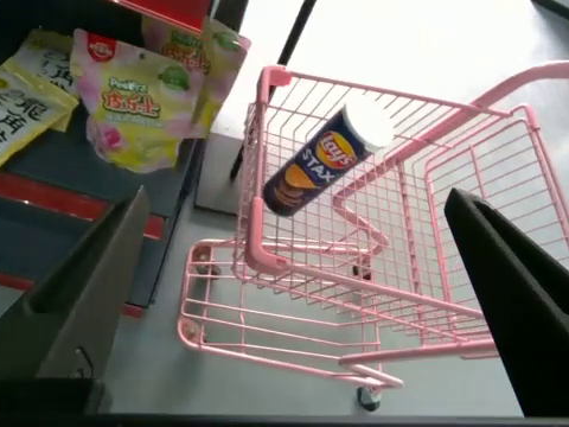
pixel (217, 227) vs pixel (168, 365) nearer: Pixel (168, 365)
pixel (249, 336) vs pixel (237, 100) nearer: Pixel (249, 336)
pixel (120, 402) vs pixel (347, 396) nearer: Pixel (120, 402)
distance from camera to pixel (227, 234): 120.7 centimetres
d(pixel (347, 396), pixel (217, 227)): 62.5 centimetres
dist pixel (227, 234) to pixel (237, 100): 55.9 centimetres
